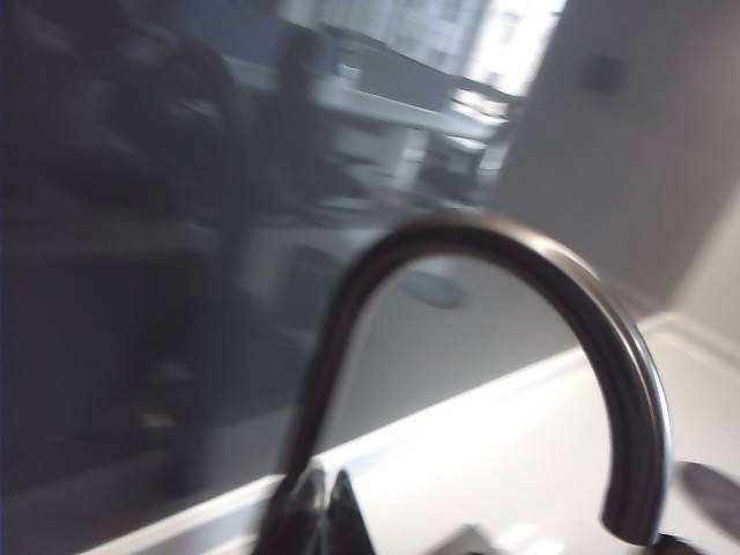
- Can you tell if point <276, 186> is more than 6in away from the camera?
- Yes.
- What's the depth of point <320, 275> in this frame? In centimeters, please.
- 41.6cm.
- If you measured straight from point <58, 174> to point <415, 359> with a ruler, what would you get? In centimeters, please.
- 42.2cm.
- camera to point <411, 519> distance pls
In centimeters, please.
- 57.6cm.
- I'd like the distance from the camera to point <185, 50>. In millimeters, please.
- 255mm.
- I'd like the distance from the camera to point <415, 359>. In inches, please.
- 23.5in.
